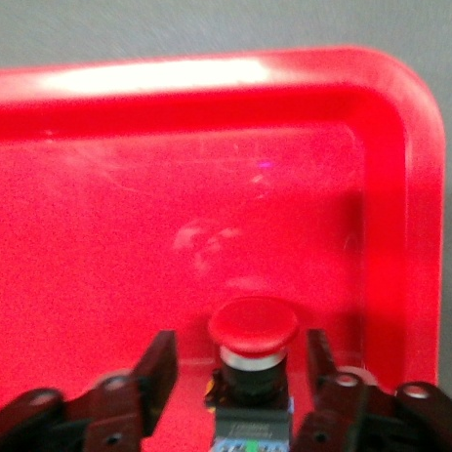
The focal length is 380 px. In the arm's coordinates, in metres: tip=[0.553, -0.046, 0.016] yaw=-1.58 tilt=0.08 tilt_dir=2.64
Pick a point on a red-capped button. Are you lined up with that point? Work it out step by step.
Red-capped button: pixel (254, 326)
Going straight down, the gripper lands at: (241, 364)
Error right in the image ≈ 0.007 m
Error up in the image ≈ 0.020 m
Image right, in the arm's axes = (cos(yaw), sin(yaw)) = (cos(-1.58), sin(-1.58)) = (-0.009, -1.000)
Image up, in the arm's axes = (-sin(yaw), cos(yaw)) = (1.000, -0.009)
Move = error right × image right + error up × image up = 0.007 × (-0.009, -1.000) + 0.020 × (1.000, -0.009) = (0.020, -0.007) m
Target = tip + move = (0.553, -0.046) + (0.020, -0.007) = (0.573, -0.053) m
Distance to move = √(0.020² + (-0.007)²) = 0.021 m
Lined up (within 0.02 m)? 0.021 ≥ 0.02, so no
